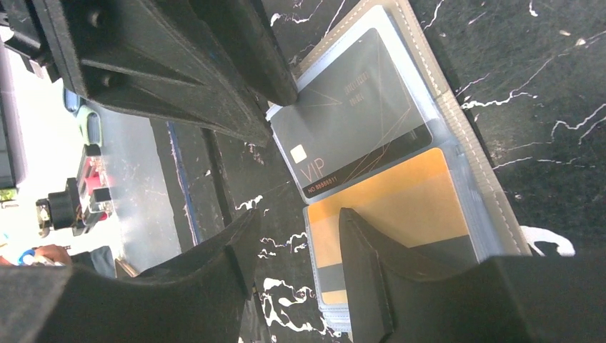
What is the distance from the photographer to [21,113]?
1799 mm

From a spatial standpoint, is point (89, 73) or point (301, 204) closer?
point (89, 73)

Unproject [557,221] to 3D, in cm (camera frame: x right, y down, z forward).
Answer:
(8.8, 1.6, 10.6)

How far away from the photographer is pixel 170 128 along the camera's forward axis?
0.36 m

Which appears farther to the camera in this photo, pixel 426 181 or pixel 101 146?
pixel 101 146

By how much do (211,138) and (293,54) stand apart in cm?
13.7

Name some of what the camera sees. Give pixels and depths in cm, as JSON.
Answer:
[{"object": "VIP card", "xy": [350, 121], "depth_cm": 14.8}, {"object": "orange card", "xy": [400, 207], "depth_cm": 13.0}]

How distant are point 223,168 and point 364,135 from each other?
0.560ft

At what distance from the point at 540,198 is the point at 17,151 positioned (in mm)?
2381

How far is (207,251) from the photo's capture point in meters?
0.09

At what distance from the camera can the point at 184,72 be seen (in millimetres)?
124

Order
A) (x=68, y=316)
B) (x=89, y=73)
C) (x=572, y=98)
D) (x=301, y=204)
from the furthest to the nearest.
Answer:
(x=301, y=204), (x=89, y=73), (x=572, y=98), (x=68, y=316)

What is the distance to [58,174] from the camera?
1.01m

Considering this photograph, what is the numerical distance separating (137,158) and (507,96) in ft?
1.62

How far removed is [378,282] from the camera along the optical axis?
74 mm

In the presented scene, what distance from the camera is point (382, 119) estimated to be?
135 mm

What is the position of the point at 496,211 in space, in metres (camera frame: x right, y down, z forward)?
(0.074, 0.014, 0.117)

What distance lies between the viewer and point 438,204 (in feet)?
0.39
